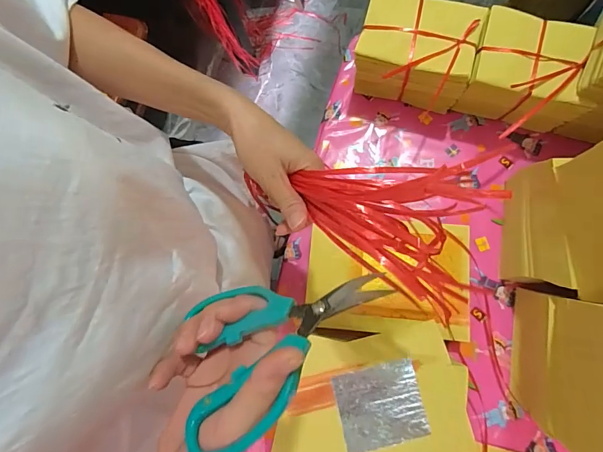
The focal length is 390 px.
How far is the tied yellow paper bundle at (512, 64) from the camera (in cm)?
58.6
